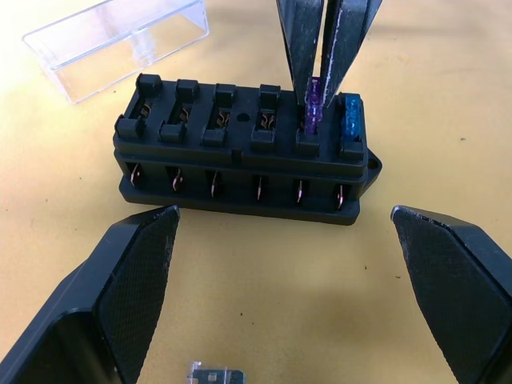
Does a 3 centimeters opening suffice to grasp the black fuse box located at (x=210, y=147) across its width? No
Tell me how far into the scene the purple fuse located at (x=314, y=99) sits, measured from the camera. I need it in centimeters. Approximately 11.1 centimeters
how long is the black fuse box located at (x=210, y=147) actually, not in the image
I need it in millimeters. Approximately 107 millimeters
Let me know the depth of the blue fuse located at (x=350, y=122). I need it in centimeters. Approximately 11.2 centimeters
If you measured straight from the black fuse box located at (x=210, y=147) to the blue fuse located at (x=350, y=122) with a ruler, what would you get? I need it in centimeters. Approximately 5.1 centimeters
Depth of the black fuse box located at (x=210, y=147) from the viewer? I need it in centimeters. Approximately 11.4 centimeters
